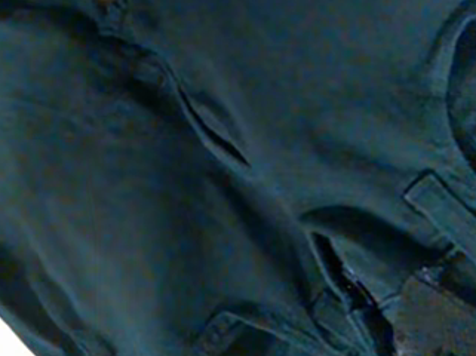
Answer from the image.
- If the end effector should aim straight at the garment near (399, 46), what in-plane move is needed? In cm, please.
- right by 9.9 centimeters, up by 1.2 centimeters
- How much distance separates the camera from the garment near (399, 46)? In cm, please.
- around 21.5 centimeters
